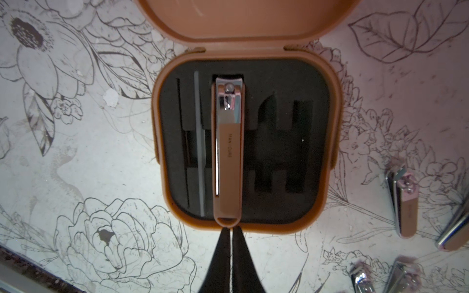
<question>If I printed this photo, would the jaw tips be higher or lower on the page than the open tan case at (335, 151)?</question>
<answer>lower</answer>
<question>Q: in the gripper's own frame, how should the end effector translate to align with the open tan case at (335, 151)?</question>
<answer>right: 2.5 inches and up: 1.5 inches</answer>
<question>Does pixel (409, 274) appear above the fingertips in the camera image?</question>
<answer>no</answer>
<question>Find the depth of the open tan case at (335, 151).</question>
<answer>3.9 inches</answer>
